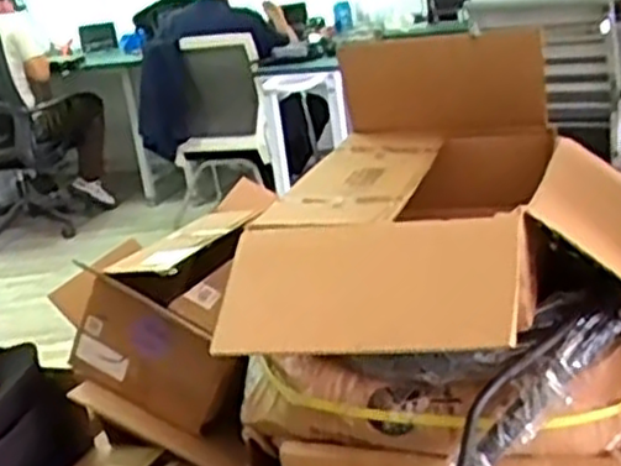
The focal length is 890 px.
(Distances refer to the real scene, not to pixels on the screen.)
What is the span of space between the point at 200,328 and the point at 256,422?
18.9 cm

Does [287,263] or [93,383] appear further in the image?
[93,383]

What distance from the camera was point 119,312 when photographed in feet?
5.33

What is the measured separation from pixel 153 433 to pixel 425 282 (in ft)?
2.38

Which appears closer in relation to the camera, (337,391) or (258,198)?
(337,391)

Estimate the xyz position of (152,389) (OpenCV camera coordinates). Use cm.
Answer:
(-29.0, 28.8, 164.2)

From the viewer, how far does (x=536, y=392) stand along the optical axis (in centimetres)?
120.8

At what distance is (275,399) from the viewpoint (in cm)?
139.1

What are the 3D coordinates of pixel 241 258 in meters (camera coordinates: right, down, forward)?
(-0.097, 0.036, 1.252)

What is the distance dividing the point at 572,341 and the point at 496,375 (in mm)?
117

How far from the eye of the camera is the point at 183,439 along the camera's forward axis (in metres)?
1.65

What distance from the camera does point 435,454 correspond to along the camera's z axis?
1.27 meters

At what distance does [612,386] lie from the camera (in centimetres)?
128.5

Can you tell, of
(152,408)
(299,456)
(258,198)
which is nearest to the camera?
(299,456)

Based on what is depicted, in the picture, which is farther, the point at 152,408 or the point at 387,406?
the point at 152,408

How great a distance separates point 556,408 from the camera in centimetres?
118.8

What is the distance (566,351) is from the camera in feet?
4.05

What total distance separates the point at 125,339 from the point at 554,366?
0.79 metres

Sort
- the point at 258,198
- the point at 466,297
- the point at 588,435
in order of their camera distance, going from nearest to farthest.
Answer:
the point at 466,297 → the point at 588,435 → the point at 258,198

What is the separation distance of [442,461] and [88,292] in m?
0.81

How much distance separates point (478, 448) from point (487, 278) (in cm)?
24.8

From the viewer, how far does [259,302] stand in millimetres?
1208

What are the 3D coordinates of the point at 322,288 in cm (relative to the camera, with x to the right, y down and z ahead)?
(1.7, 7.5, 119.6)
